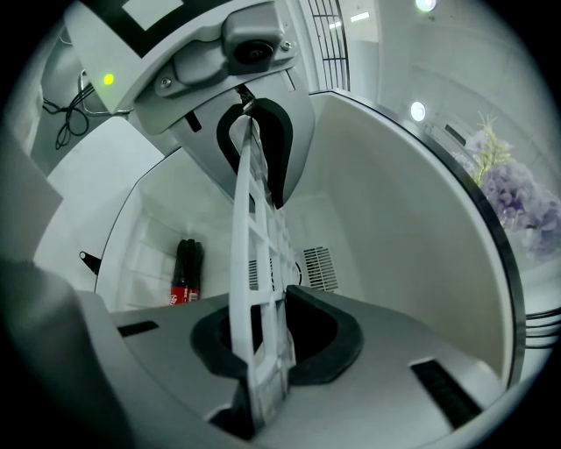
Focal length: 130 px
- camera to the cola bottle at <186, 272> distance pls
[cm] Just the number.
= 24.3
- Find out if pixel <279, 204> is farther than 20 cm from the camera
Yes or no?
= no
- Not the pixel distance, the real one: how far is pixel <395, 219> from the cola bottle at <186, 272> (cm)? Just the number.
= 35.8
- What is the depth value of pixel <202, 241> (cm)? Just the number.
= 32.1
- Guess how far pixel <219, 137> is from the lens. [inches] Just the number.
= 2.8
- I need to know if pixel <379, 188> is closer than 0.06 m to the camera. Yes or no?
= no
